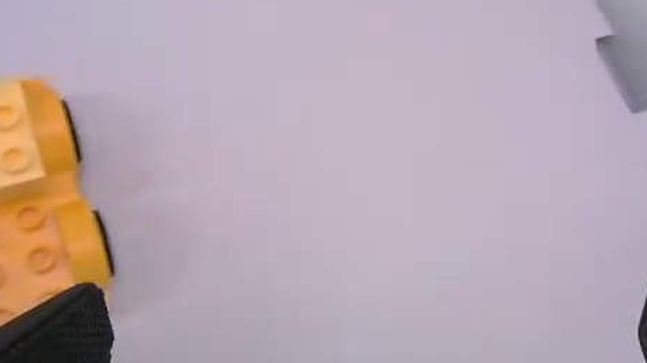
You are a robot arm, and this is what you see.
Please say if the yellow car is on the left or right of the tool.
Left.
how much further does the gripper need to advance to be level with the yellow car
About 3.3 inches.
